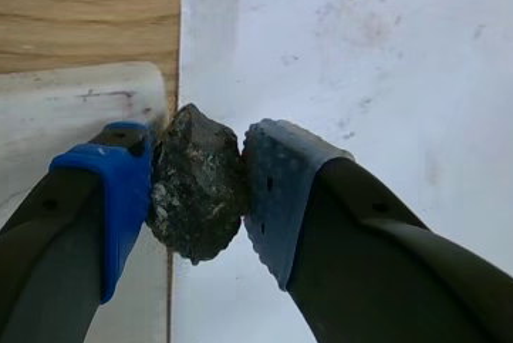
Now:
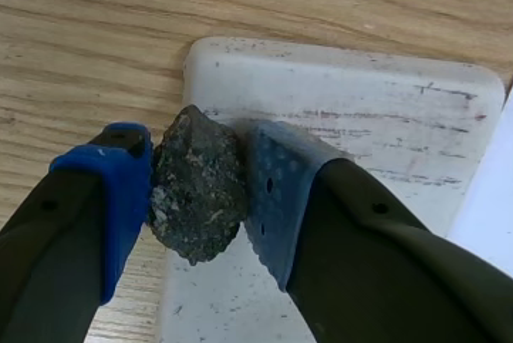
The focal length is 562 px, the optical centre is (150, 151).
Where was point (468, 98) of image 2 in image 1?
[128, 96]
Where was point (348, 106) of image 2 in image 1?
[22, 129]
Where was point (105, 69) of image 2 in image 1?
out of view
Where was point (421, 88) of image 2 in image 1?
[83, 97]
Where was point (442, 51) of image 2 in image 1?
[105, 55]
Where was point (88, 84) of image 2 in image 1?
out of view
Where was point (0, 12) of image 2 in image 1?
out of view
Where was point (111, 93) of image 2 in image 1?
out of view
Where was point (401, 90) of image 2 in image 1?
[66, 102]
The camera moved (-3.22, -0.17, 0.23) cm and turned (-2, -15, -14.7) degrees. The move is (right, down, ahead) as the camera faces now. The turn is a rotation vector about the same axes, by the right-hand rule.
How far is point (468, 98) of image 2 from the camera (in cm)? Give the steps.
Same point in image 1: (128, 96)
Lens distortion: small
With the camera's turn undone = (128, 96) rotated by (2, 15, 14.7) degrees = (294, 90)
Disparity in x = 294 - 468 = -174 px
Pixels from centre = 294 - 150 = 144 px
Depth = (focal length * move right - pixels from centre * move ahead) / disparity = (562 * (-3.22) - 144 * 0.23) / (-174) = (-1809.64 - 33.12) / (-174) = -1842.76 / (-174) = 10.6 cm
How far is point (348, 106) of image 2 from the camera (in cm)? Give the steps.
Same point in image 1: (22, 129)
Lens distortion: small
With the camera's turn undone = (22, 129) rotated by (2, 15, 14.7) degrees = (182, 98)
Disparity in x = 182 - 348 = -166 px
Pixels from centre = 182 - 150 = 32 px
Depth = (focal length * move right - pixels from centre * move ahead) / disparity = (562 * (-3.22) - 32 * 0.23) / (-166) = (-1809.64 - 7.36) / (-166) = -1817 / (-166) = 10.9 cm
